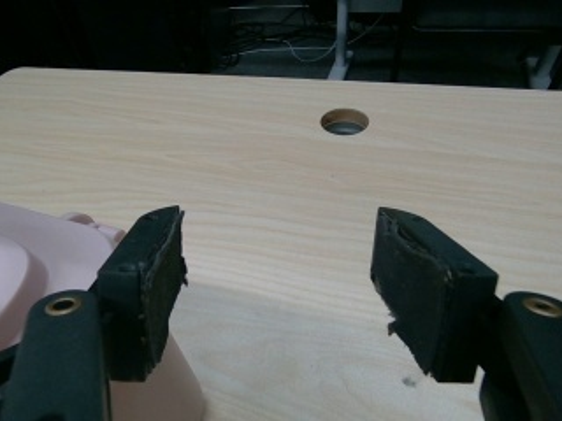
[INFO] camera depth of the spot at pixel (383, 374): 0.233 meters
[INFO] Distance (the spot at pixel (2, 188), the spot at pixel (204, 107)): 0.237 meters
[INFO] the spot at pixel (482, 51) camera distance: 1.713 meters
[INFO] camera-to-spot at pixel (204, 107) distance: 0.451 meters
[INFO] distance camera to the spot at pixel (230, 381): 0.234 meters
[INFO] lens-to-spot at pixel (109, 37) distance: 1.199 meters
